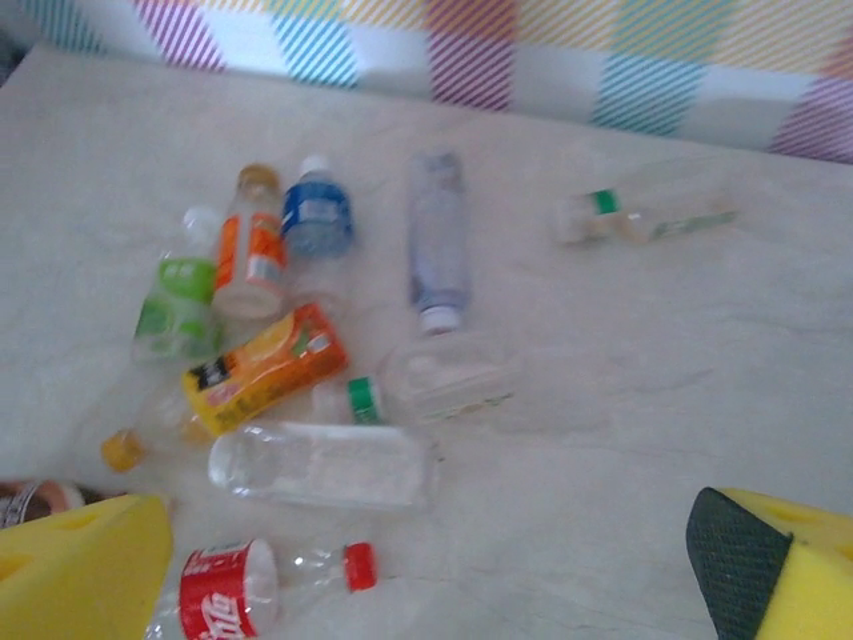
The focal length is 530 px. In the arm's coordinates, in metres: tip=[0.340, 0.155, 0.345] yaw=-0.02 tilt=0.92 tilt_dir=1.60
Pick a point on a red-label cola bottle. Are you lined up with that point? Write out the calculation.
Red-label cola bottle: pixel (229, 590)
Going straight down, the gripper lands at: (456, 567)
Gap right in the image ≈ -0.147 m
Gap up in the image ≈ -0.014 m
Image right, in the arm's axes = (cos(yaw), sin(yaw)) = (cos(-0.02), sin(-0.02)) = (1.000, -0.020)
Image up, in the arm's axes = (-sin(yaw), cos(yaw)) = (0.020, 1.000)
Move = gap right * image right + gap up * image up = -0.147 * (1.000, -0.020) + (-0.014) * (0.020, 1.000) = (-0.147, -0.011) m
Target = tip + move = (0.340, 0.155) + (-0.147, -0.011) = (0.193, 0.144) m
Distance to move = sqrt((-0.147)^2 + (-0.011)^2) = 0.147 m
Lined up (within 0.02 m)? 0.147 >= 0.02, so no
